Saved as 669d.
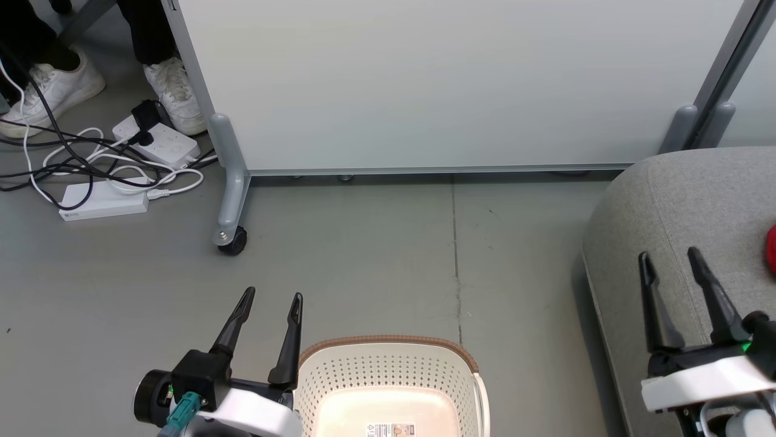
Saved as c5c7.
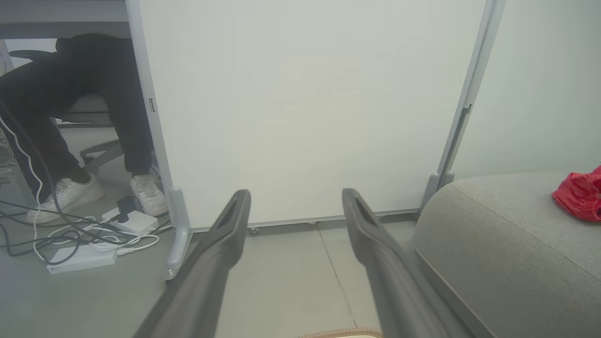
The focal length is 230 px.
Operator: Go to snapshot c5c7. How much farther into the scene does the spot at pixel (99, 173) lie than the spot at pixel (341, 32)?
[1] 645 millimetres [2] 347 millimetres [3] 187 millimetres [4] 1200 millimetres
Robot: [1]
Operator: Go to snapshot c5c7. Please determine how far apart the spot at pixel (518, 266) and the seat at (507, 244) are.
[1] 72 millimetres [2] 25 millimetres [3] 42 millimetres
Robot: [3]
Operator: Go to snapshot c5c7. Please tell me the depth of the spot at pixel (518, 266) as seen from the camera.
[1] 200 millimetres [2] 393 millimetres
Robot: [2]
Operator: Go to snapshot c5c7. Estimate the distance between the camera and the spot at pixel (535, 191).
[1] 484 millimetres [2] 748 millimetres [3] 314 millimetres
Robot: [1]
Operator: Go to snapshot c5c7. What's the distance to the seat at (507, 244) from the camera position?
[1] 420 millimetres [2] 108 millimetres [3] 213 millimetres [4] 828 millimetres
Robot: [1]
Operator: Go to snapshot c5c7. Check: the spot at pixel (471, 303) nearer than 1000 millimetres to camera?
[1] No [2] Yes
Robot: [2]
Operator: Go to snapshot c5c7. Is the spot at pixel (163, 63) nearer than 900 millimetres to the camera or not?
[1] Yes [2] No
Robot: [1]
